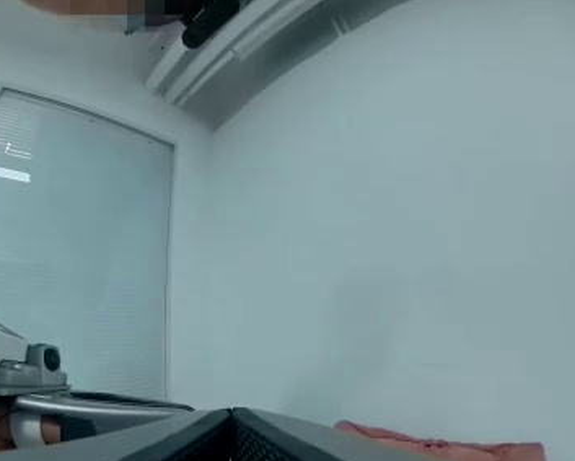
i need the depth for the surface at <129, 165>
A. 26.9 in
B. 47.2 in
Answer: B
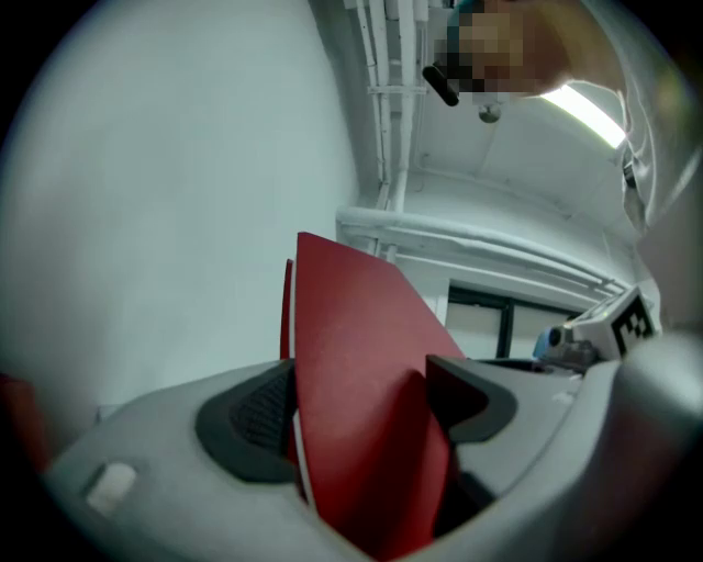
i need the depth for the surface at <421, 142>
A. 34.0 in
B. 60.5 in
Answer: B
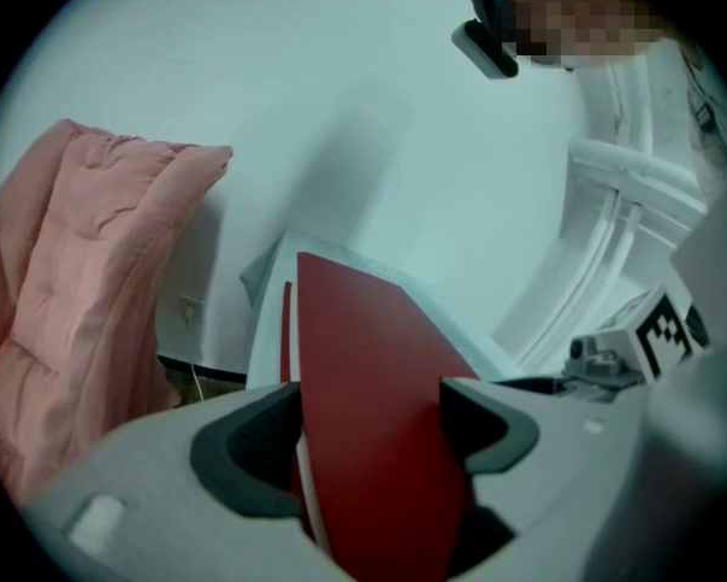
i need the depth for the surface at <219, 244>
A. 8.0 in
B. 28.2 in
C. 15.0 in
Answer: C
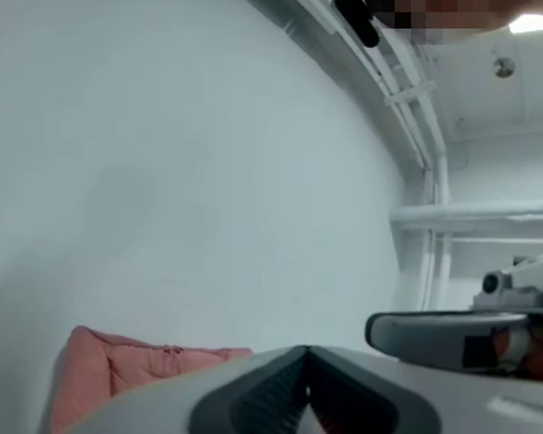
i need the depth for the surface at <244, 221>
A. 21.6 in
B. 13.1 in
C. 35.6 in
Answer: C
